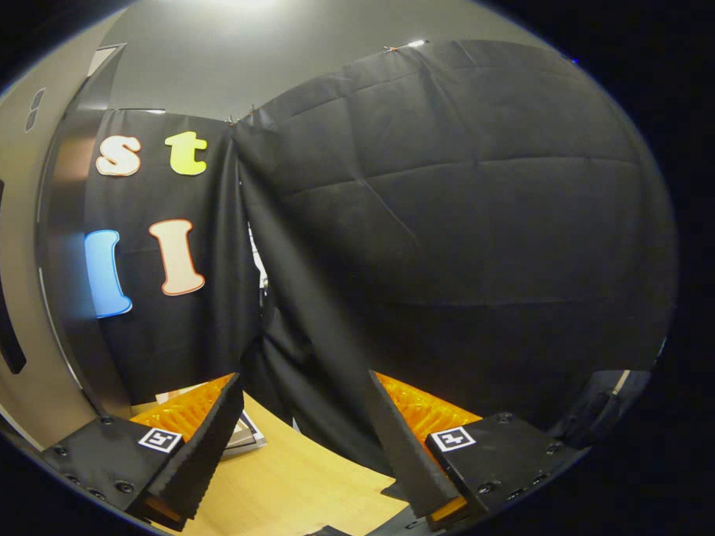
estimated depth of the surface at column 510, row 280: 0.495 meters
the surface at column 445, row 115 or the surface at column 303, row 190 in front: the surface at column 445, row 115
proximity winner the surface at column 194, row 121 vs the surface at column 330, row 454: the surface at column 330, row 454
